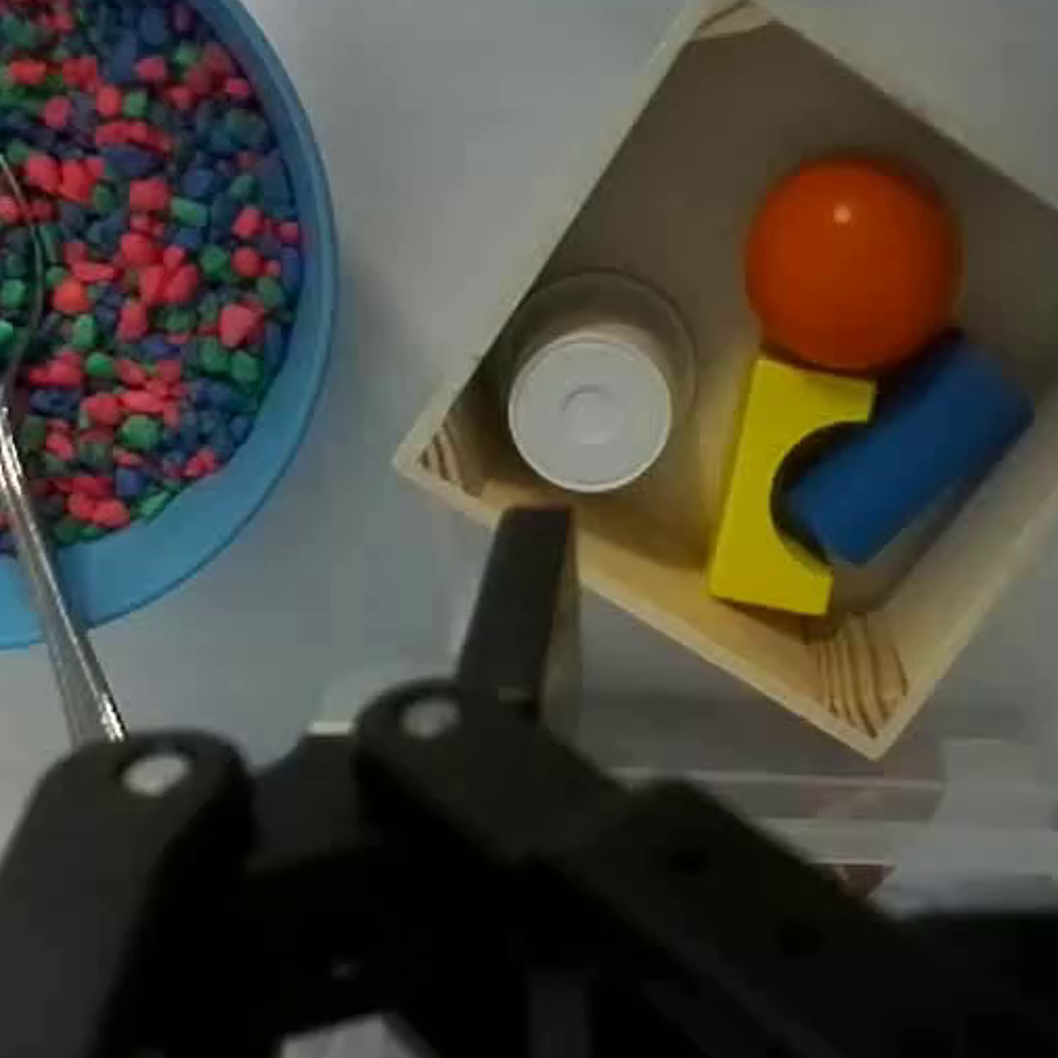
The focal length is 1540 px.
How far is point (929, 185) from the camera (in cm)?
36.9
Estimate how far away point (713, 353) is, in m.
0.391
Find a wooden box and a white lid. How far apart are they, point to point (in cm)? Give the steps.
Wooden box: at (759, 101), depth ≈ 37.5 cm
White lid: at (591, 388), depth ≈ 36.1 cm
Offset in the image plane ≈ 8.1 cm
Depth offset = 37.5 - 36.1 = 1.4 cm
Distance = sqrt(offset in the image plane^2 + depth offset^2) = sqrt(8.1^2 + 1.4^2) = 8.2 cm
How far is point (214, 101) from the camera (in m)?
0.346
